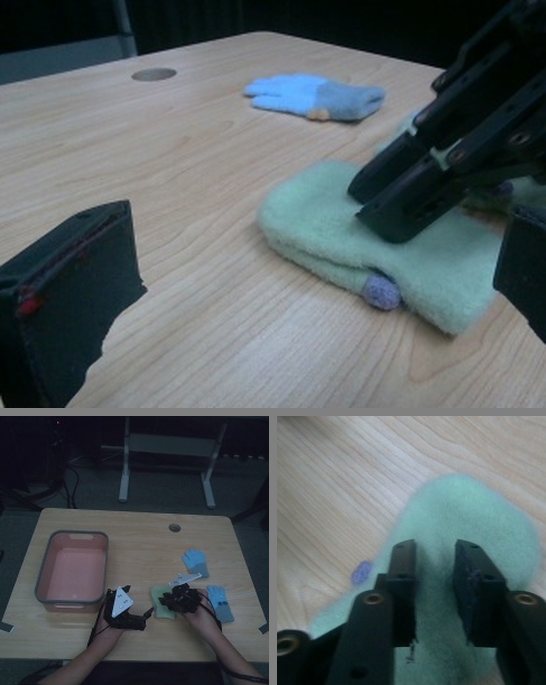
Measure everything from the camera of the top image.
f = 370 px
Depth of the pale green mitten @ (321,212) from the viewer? 7.0 inches
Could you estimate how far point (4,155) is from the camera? 10.7 inches
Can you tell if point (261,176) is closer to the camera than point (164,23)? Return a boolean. true
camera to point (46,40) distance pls 58.0 inches
